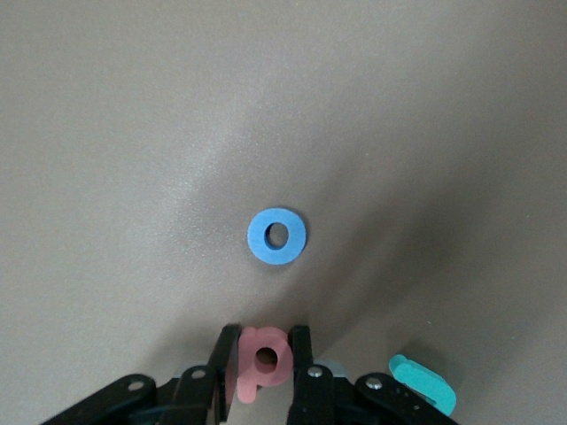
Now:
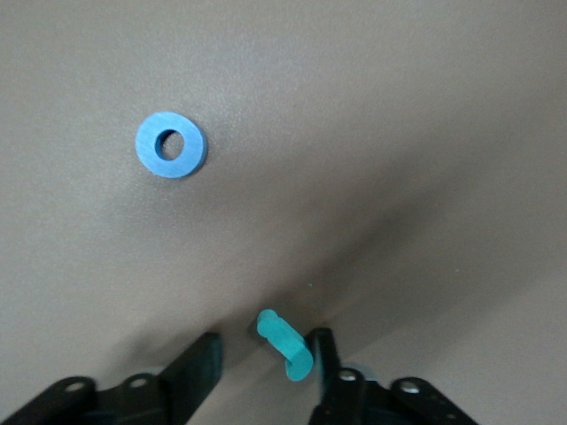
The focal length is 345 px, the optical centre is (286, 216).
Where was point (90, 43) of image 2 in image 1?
[193, 172]
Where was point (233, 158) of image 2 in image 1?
[331, 230]
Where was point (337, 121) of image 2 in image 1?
[413, 172]
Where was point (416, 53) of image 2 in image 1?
[467, 92]
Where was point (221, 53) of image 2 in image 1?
[298, 146]
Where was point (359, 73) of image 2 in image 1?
[420, 125]
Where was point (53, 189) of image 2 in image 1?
[190, 297]
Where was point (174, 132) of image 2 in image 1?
[278, 224]
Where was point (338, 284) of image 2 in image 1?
[455, 316]
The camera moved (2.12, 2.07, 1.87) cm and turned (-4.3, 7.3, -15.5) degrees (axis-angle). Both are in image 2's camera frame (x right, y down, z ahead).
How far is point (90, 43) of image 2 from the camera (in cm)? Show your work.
Same point in image 1: (193, 172)
Lens distortion: small
Corrected for the turn = (193, 172) rotated by (4.3, -7.3, 15.5) degrees = (163, 112)
Disparity in x = 163 - 90 = 73 px
Pixels from centre = 163 - 286 = -123 px
Depth = (focal length * move right - pixels from centre * move ahead) / disparity = (345 * 2.12 - (-123) * 1.87) / 73 = (731.4 - (-230.01)) / 73 = 961.41 / 73 = 13.2 cm
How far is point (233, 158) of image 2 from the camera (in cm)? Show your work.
Same point in image 1: (331, 230)
Lens distortion: small
Corrected for the turn = (331, 230) rotated by (4.3, -7.3, 15.5) degrees = (285, 210)
Disparity in x = 285 - 233 = 52 px
Pixels from centre = 285 - 286 = -1 px
Depth = (focal length * move right - pixels from centre * move ahead) / disparity = (345 * 2.12 - (-1) * 1.87) / 52 = (731.4 - (-1.87)) / 52 = 733.27 / 52 = 14.1 cm
